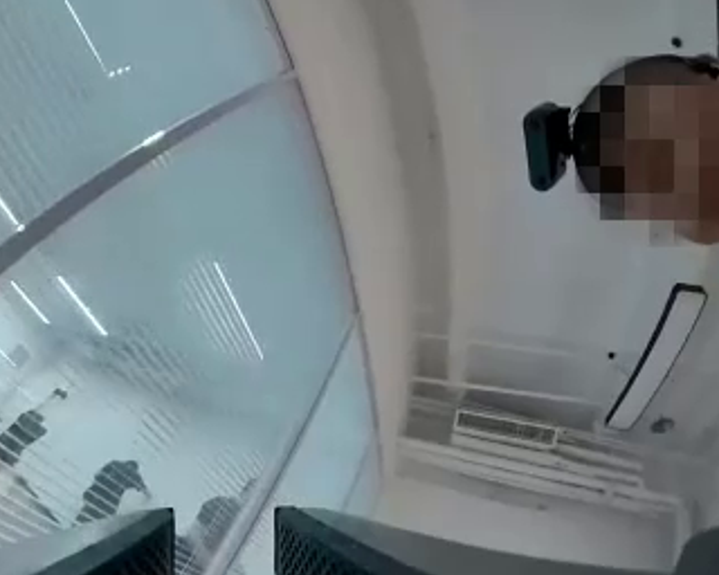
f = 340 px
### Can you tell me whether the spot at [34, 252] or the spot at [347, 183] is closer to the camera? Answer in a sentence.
It's the spot at [34, 252].

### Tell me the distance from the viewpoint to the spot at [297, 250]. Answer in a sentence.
It's roughly 101 centimetres from the lens.

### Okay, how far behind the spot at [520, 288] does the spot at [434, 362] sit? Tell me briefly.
by 63 centimetres

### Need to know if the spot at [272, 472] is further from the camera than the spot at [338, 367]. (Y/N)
N.

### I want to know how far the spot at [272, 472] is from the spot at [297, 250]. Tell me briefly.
Just about 69 centimetres.

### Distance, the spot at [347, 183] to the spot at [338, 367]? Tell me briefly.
Best guess: 71 centimetres.

